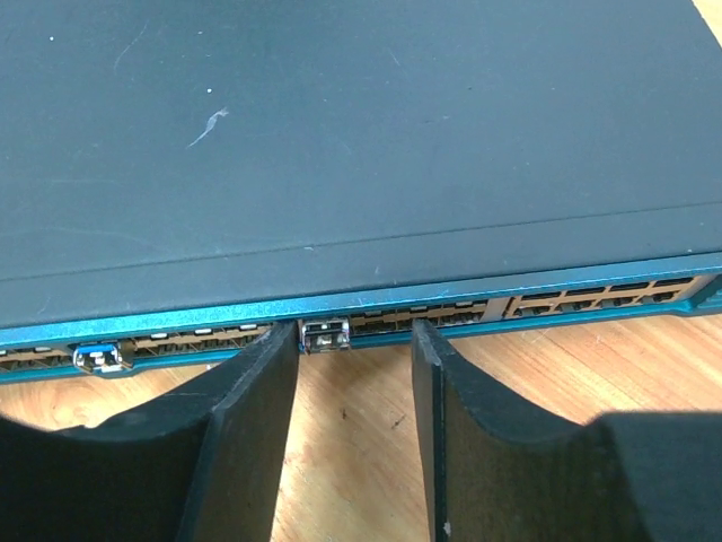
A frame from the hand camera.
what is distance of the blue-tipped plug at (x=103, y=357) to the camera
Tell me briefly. The range from the camera to the blue-tipped plug at (x=103, y=357) is 14.5 cm.
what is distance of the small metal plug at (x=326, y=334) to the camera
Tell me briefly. The range from the camera to the small metal plug at (x=326, y=334) is 14.6 cm.
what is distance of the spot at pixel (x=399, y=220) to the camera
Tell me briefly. The range from the camera to the spot at pixel (x=399, y=220) is 14.8 cm.
